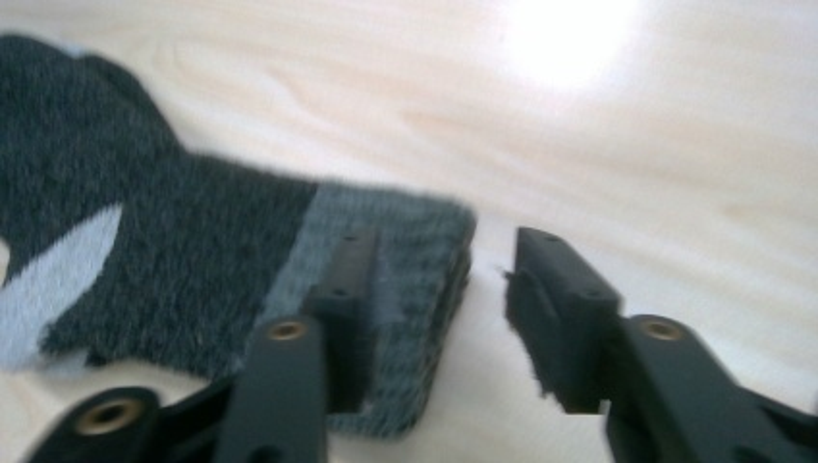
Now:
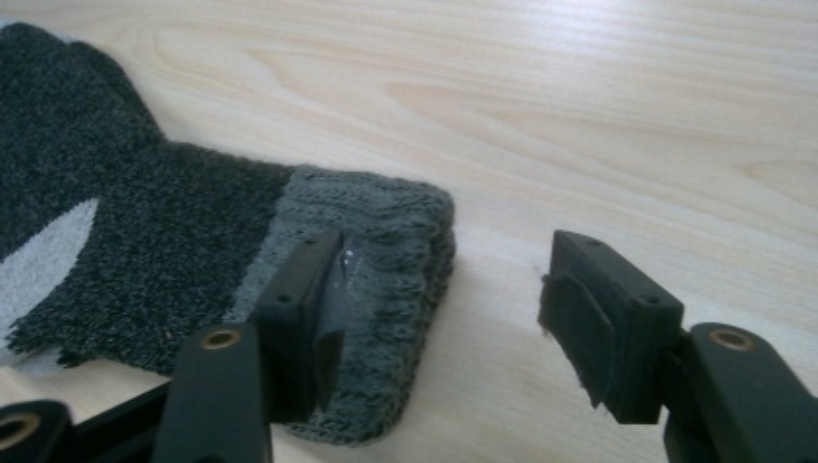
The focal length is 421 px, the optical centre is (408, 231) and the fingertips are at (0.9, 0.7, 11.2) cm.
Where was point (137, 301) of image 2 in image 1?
[167, 308]
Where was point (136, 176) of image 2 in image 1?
[159, 186]
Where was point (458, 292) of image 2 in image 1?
[471, 305]
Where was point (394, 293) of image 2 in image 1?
[420, 297]
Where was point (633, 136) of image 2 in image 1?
[629, 174]
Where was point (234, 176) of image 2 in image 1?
[260, 189]
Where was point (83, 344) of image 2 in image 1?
[115, 349]
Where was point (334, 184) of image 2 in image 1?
[361, 199]
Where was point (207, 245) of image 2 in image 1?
[234, 254]
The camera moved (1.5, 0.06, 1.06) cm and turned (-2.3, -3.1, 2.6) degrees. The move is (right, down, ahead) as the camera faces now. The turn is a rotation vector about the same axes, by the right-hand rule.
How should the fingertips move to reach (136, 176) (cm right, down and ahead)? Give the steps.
Same point in image 1: (159, 186)
Lens distortion: small
Without the rotation = (159, 186) rotated by (2.3, 3.1, -2.6) degrees = (186, 181)
Shift in x = 186 - 136 = 50 px
Pixels from centre = 186 - 408 = -222 px
Depth = (focal length · move right - pixels from centre · move ahead) / shift = (421 · 1.5 - (-222) · 1.06) / 50 = (631.5 - (-235.32)) / 50 = 866.82 / 50 = 17.3 cm
Right of the camera = (x - centre x) · depth / focal length = (136 - 408) · 17.3 / 421 = -11.2 cm
Down from the camera = (y - centre y) · depth / focal length = (176 - 231) · 17.3 / 421 = -2.3 cm
Offset = (right, down, depth) - fingertips = (-11.2, -2.3, 17.3) - (0.9, 0.7, 11.2) = (-12.1, -3.0, 6.1) cm
Is that point where the fingertips would close? no
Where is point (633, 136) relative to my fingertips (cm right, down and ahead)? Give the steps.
Same point in image 1: (629, 174)
Lens distortion: small
Without the rotation = (629, 174) rotated by (2.3, 3.1, -2.6) degrees = (657, 144)
Shift in x = 657 - 633 = 24 px
Pixels from centre = 657 - 408 = 249 px
Depth = (focal length · move right - pixels from centre · move ahead) / shift = (421 · 1.5 - 249 · 1.06) / 24 = (631.5 - 263.94) / 24 = 367.56 / 24 = 15.3 cm
Right of the camera = (x - centre x) · depth / focal length = (633 - 408) · 15.3 / 421 = 8.2 cm
Down from the camera = (y - centre y) · depth / focal length = (136 - 231) · 15.3 / 421 = -3.5 cm
Offset = (right, down, depth) - fingertips = (8.2, -3.5, 15.3) - (0.9, 0.7, 11.2) = (7.3, -4.2, 4.1) cm
Is that point where the fingertips would close? no
